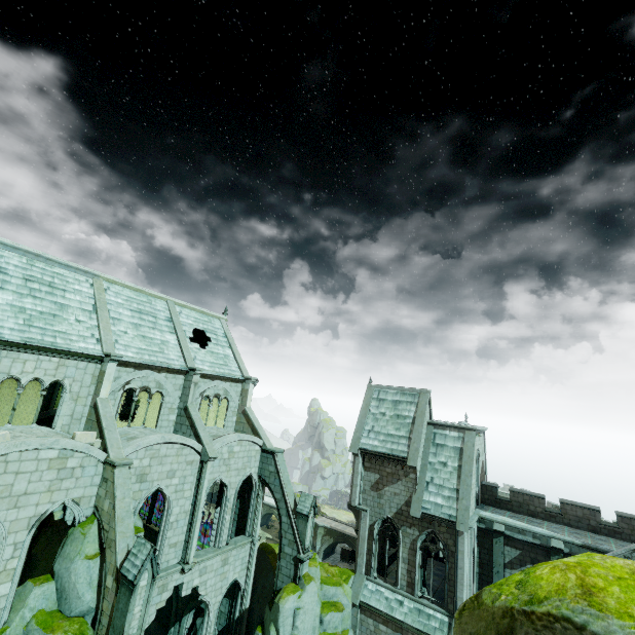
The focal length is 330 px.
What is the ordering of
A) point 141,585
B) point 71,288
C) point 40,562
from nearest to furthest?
point 141,585, point 71,288, point 40,562

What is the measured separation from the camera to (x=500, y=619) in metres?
4.35

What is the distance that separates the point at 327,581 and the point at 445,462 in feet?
38.3

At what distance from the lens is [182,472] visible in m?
19.8

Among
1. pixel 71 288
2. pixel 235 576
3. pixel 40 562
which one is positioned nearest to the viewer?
pixel 71 288

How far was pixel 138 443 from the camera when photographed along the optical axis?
17.6 m

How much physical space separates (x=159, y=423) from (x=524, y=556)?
2624 cm

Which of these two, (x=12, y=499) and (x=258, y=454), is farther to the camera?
(x=258, y=454)

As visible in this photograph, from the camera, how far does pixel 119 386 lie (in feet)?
66.3

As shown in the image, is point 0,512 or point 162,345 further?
point 162,345

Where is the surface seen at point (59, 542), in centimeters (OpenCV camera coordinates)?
(-2018, 1761, 2536)

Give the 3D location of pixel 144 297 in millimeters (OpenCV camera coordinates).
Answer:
(-13747, -1504, 25972)

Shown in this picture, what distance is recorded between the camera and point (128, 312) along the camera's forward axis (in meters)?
23.5

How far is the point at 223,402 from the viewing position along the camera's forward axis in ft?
96.6

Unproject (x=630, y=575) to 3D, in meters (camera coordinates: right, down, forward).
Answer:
(4.26, 3.53, 4.50)

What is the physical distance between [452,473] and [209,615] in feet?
61.2

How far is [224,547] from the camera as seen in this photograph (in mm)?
22059

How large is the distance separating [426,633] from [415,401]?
47.8 feet

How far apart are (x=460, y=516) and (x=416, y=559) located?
449 centimetres

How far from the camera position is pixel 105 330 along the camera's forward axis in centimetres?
2048

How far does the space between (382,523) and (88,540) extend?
21.3 metres

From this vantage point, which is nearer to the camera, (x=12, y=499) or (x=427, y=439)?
(x=12, y=499)

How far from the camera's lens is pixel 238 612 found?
75.2ft
